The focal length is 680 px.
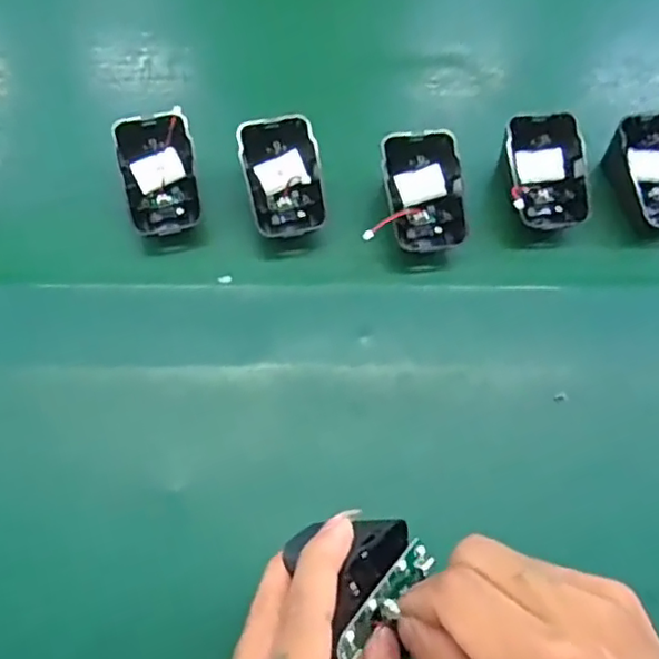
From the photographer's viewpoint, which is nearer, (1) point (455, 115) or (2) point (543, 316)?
(2) point (543, 316)

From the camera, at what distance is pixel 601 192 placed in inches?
17.44

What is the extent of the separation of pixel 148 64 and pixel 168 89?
0.114 ft

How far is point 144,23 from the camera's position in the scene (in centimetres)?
72.8

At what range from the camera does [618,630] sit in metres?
0.222

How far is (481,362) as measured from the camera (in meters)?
0.376

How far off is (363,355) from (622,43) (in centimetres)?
55.4

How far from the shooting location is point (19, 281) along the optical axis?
390 mm

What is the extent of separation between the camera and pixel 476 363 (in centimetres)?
37.6

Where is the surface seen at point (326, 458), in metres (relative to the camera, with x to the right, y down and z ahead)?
(-0.002, 0.068, 0.364)

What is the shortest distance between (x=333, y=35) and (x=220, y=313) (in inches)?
19.16

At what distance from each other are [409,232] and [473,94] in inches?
16.90

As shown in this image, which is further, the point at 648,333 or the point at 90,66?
the point at 90,66

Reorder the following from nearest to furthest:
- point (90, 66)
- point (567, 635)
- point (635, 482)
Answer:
point (567, 635)
point (635, 482)
point (90, 66)

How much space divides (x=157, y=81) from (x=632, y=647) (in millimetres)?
718

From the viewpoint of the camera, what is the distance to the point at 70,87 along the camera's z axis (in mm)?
735

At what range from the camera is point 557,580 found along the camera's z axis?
0.235 metres

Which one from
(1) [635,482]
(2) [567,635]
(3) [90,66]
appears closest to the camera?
(2) [567,635]

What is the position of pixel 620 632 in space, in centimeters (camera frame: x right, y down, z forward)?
(9.0, 9.4, 22.2)

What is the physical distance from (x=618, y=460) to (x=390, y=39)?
538 millimetres

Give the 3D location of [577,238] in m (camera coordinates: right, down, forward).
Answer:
(0.150, -0.056, 0.426)

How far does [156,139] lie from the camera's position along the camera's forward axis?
15.39 inches
